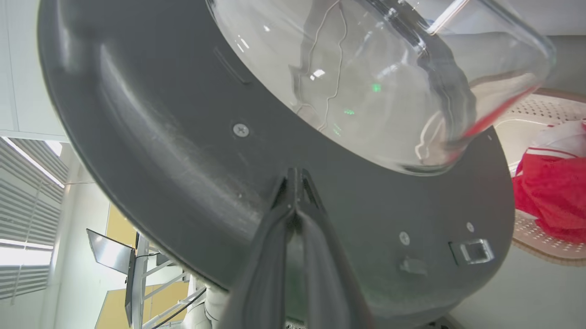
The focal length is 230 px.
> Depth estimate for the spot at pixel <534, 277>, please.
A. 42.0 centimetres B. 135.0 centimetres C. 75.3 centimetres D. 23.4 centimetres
A
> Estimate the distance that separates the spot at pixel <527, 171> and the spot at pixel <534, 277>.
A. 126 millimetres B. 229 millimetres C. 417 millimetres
B
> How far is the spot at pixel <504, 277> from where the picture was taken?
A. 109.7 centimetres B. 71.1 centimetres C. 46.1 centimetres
C
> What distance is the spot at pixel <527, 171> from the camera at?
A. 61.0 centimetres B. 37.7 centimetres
B
